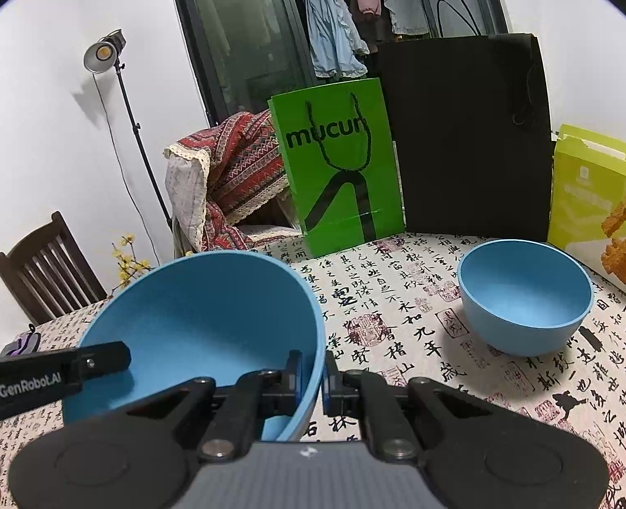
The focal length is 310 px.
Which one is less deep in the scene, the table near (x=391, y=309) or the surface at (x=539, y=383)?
The surface at (x=539, y=383).
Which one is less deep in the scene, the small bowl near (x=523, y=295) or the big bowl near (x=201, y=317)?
The big bowl.
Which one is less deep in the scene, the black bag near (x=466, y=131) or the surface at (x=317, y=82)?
The black bag near (x=466, y=131).
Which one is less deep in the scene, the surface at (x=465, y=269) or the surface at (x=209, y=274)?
The surface at (x=209, y=274).
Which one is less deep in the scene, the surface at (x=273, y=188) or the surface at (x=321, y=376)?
The surface at (x=321, y=376).
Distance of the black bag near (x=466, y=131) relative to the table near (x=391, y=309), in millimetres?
275 millimetres.
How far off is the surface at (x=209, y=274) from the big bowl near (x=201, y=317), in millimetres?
31 millimetres.
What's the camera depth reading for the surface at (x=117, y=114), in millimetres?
1326 millimetres.
